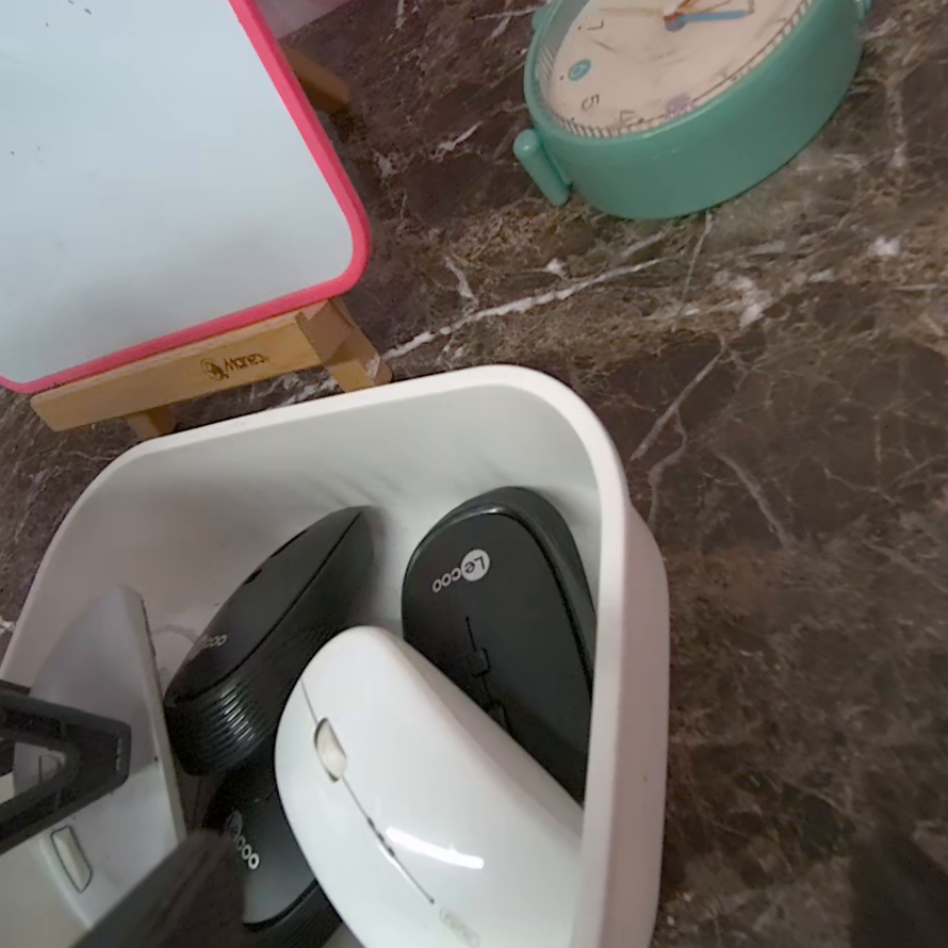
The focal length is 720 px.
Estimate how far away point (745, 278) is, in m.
0.25
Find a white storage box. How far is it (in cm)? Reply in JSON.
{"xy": [210, 494], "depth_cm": 28.5}
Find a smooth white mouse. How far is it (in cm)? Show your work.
Pixel: (437, 827)
Endpoints: (347, 927), (521, 750)
Span in pixels = √((521 − 347)² + (927 − 750)²) = 248 px
Real span ≈ 5.9 cm
Depth = focal length × real span ÷ span in pixels = 720 × 5.9 ÷ 248 = 17.1 cm
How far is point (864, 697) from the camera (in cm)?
18.1
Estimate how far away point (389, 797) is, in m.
0.17
